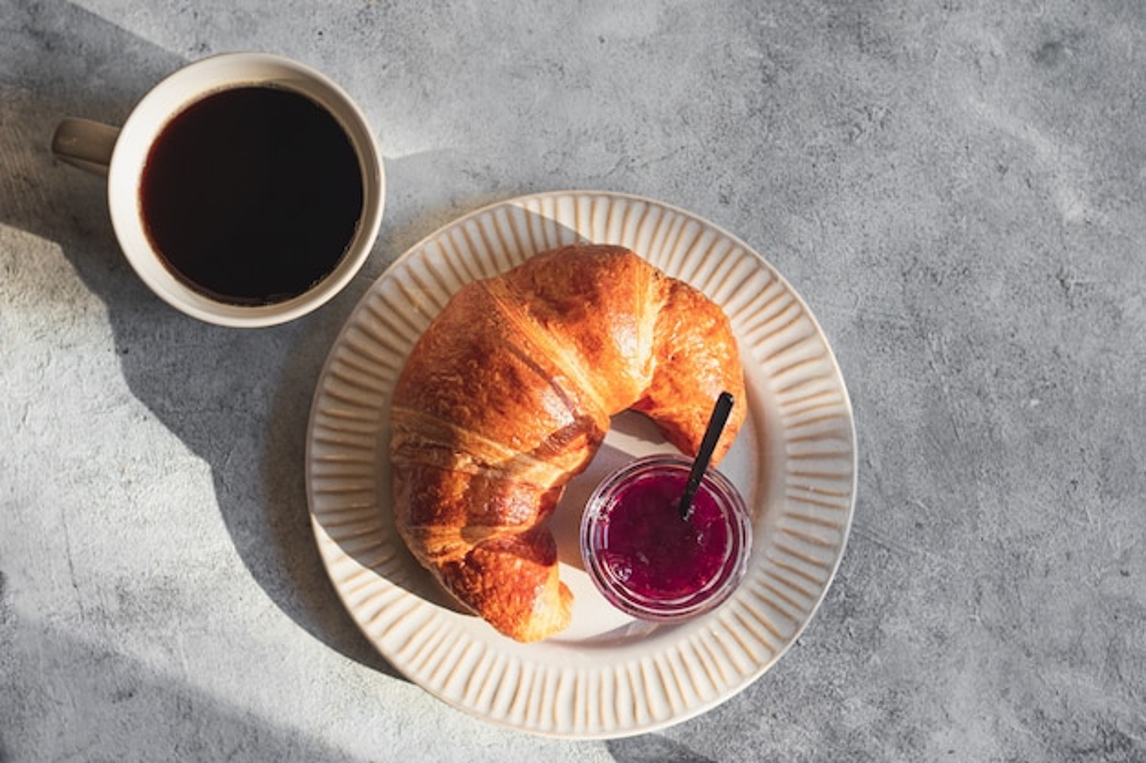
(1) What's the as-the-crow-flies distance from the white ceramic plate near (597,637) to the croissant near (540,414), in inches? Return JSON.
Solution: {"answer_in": 4.5}
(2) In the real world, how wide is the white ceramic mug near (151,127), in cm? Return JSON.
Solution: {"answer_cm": 9.7}
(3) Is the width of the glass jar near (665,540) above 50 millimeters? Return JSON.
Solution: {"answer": true}
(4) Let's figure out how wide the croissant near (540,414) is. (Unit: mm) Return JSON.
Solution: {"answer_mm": 136}
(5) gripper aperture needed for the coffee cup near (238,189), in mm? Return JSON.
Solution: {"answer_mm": 100}
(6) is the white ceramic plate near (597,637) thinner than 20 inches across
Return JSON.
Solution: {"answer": true}
